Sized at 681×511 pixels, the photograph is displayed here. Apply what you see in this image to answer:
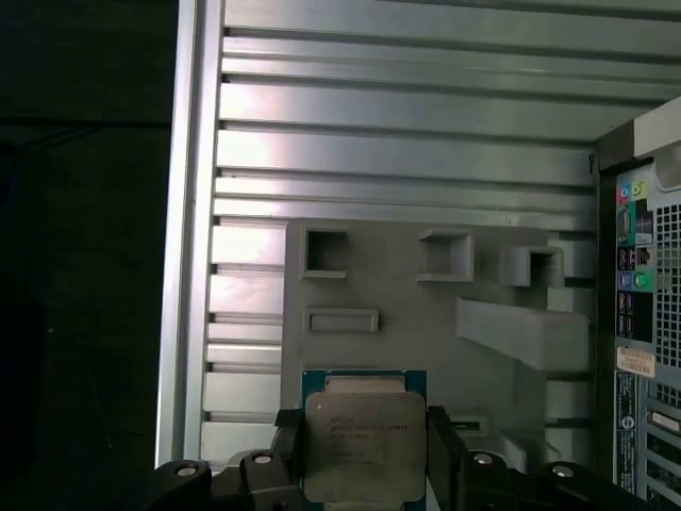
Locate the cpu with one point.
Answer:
(364,441)

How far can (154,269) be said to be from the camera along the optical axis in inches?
46.64

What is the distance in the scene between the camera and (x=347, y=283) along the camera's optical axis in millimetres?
343

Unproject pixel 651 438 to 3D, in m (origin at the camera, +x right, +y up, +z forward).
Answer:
(0.242, -0.138, 0.323)

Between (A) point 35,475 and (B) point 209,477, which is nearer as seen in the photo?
(B) point 209,477

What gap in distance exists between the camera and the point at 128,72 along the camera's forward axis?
119.4 cm

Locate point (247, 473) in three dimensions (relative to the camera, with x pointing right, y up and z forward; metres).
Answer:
(-0.022, -0.052, 0.103)

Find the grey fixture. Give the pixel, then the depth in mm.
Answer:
(426,320), 345 mm

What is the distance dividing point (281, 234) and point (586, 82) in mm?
296

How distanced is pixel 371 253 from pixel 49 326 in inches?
46.44

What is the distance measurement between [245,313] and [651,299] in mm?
309

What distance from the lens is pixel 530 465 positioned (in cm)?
31.9

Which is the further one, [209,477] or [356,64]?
[356,64]

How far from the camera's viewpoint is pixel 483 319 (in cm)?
29.5

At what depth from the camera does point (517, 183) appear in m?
0.36

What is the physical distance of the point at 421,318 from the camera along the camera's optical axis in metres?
0.34

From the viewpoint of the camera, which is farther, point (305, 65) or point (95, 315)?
point (95, 315)

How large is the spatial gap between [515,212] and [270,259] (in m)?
0.21

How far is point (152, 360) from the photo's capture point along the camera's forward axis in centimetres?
117.3
